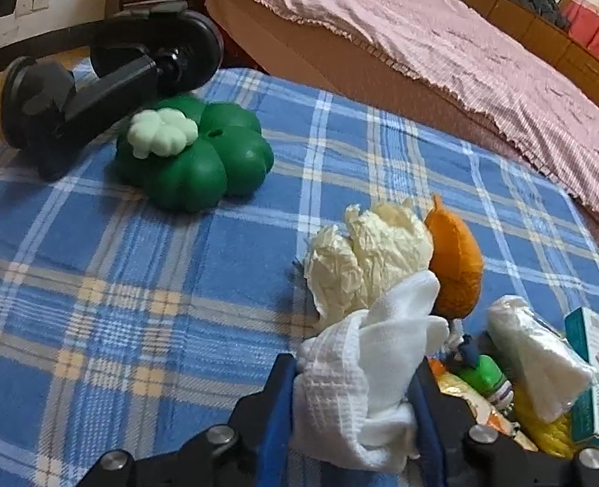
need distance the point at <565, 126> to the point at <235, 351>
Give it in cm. They're about 109.0 cm apart.
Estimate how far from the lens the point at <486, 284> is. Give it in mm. Roughly 217 mm.
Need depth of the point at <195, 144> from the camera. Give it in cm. Somewhere near 19.0 cm.
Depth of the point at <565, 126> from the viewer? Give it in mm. Somewhere near 813 mm.
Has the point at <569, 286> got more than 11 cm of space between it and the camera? Yes
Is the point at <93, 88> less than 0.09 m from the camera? No
